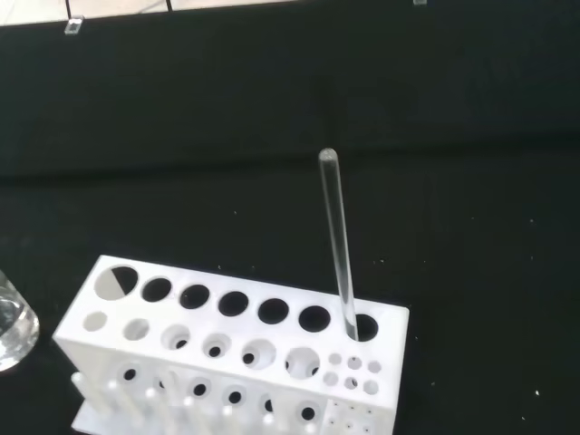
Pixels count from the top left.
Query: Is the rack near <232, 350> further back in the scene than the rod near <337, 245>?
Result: Yep.
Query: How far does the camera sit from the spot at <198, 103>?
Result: The z-distance from the camera to the spot at <198, 103> is 26.4 inches.
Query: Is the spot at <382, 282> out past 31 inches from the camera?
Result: Nope.
